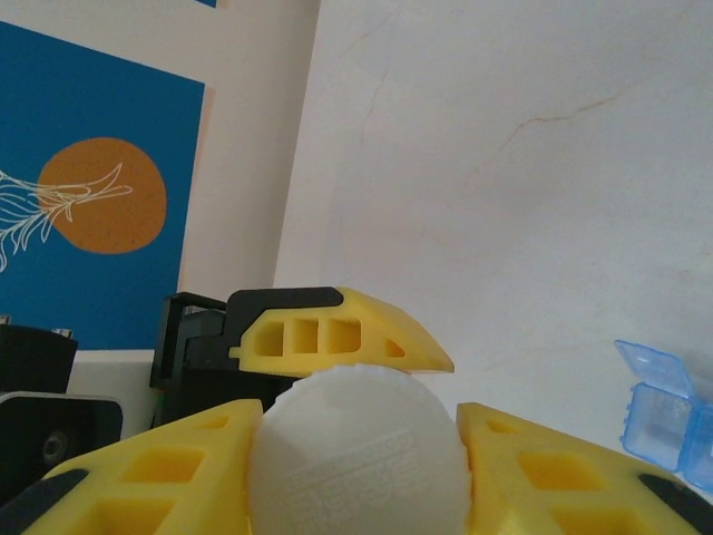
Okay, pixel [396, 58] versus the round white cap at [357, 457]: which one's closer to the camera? Going with the round white cap at [357, 457].
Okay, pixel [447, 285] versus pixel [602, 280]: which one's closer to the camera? Going with pixel [602, 280].
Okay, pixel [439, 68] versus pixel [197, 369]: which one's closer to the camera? Going with pixel [197, 369].
